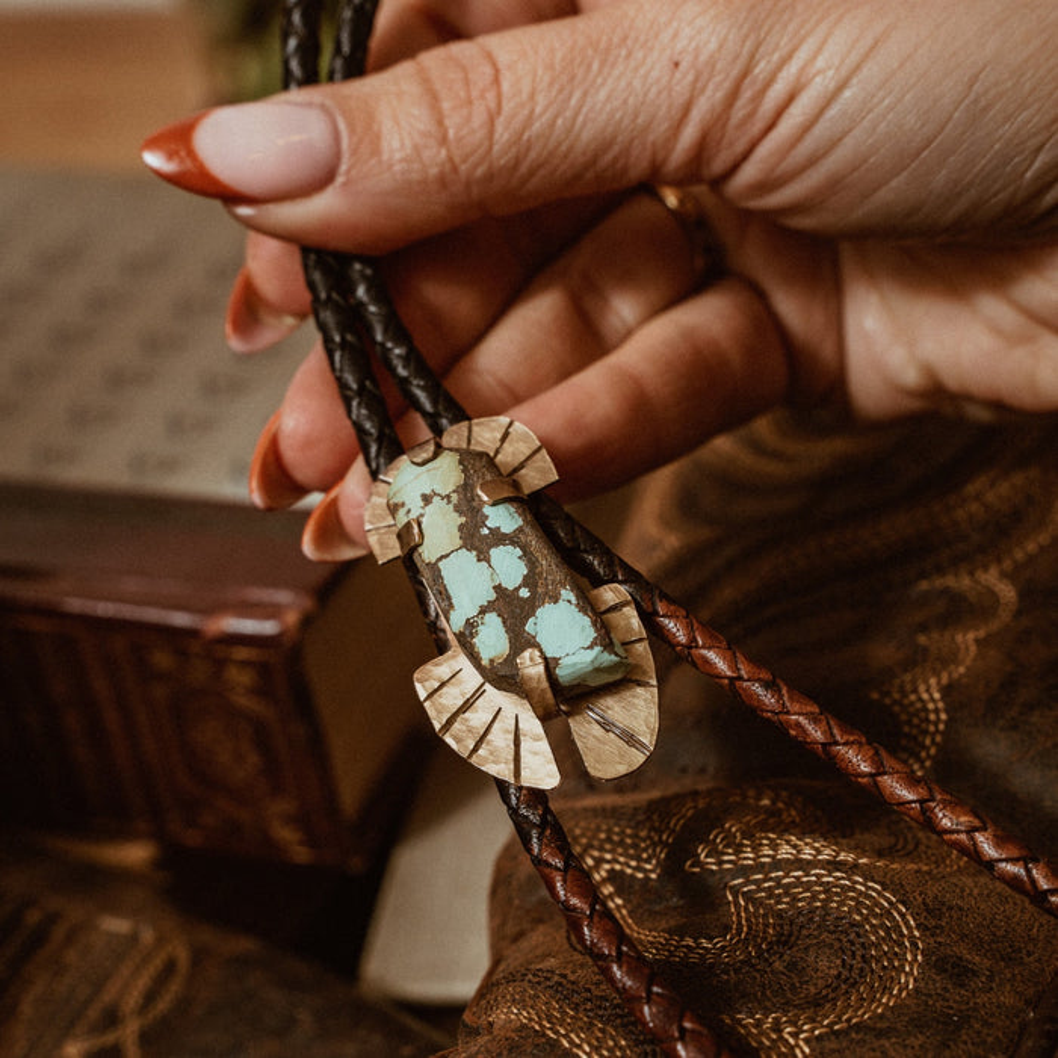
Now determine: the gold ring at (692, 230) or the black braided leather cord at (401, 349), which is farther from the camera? The more distant is the gold ring.
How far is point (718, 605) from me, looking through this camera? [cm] Roughly 22.3cm from the viewpoint.
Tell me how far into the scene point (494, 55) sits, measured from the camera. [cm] That's 20.8cm.
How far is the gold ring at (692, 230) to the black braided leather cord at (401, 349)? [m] I get 0.071m.
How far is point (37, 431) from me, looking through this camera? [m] Roughly 0.291m from the viewpoint.
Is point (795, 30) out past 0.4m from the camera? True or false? False.
